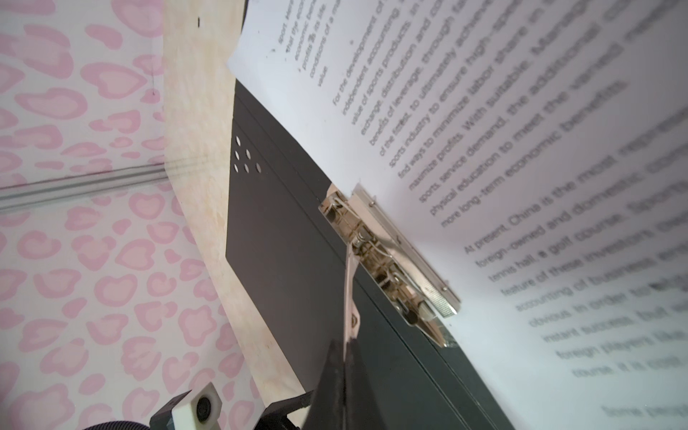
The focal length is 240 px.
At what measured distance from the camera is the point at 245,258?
1.029ft

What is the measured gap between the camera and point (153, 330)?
55.6 cm

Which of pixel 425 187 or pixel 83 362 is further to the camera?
pixel 83 362

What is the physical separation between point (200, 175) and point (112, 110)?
0.704 ft

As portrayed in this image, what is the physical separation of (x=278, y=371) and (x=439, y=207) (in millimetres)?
395

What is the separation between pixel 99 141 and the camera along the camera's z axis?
467 mm

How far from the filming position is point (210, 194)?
36.9 centimetres

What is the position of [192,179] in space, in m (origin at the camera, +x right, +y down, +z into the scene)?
(-0.260, -0.059, 0.420)

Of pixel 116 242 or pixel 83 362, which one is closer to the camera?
pixel 83 362

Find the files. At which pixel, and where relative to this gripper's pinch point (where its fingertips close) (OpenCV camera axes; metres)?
[484,149], offset (0.053, -0.073, -0.008)

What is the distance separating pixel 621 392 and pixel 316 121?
0.166m

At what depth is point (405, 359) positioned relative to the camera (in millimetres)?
151

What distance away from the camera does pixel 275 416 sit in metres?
0.264

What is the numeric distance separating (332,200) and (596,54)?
0.394 feet

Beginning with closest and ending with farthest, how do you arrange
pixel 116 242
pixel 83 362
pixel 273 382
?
pixel 273 382 → pixel 83 362 → pixel 116 242

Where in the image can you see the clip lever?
[349, 297]

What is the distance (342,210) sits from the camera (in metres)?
0.150

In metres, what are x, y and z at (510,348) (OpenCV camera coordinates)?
(0.071, 0.052, 0.101)

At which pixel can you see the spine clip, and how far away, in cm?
[391,256], 13.1 cm

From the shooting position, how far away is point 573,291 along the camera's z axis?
80mm
